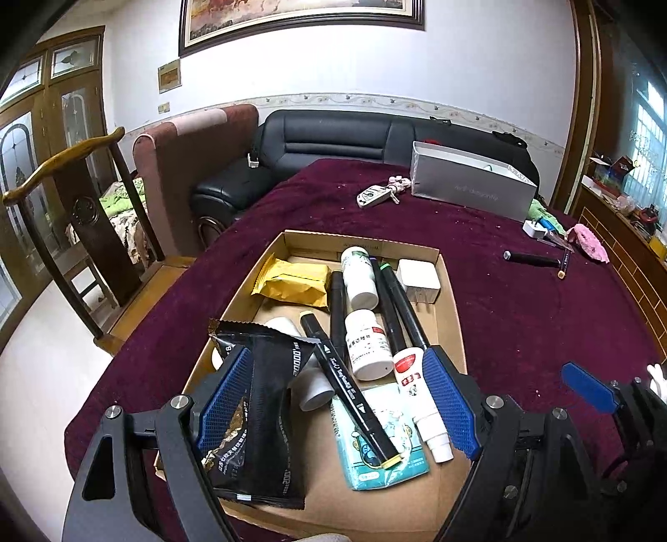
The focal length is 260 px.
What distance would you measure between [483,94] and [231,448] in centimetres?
194.9

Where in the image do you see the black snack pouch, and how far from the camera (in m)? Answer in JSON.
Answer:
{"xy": [259, 417], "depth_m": 0.124}

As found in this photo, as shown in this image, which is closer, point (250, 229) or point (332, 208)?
point (250, 229)

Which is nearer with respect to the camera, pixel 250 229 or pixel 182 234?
pixel 250 229

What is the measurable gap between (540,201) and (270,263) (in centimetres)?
171.9

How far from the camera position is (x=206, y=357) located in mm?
180

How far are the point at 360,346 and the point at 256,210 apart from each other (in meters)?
0.326

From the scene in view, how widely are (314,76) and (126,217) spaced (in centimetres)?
154.3

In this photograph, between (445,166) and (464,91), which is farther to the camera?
(464,91)

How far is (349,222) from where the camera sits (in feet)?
1.357

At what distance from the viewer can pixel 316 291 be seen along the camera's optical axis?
0.249m

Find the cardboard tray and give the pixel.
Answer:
[452,292]

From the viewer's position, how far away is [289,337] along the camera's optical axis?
0.159 meters

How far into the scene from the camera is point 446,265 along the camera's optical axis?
1.107 feet

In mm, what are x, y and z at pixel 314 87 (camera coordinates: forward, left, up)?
(1354, 131, 1304)

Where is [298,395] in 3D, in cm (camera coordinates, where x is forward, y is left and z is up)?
(16.6, 2.5, -8.0)

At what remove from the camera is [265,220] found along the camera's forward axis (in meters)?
0.393

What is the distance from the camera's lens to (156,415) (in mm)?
60

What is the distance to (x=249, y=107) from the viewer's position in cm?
142.2
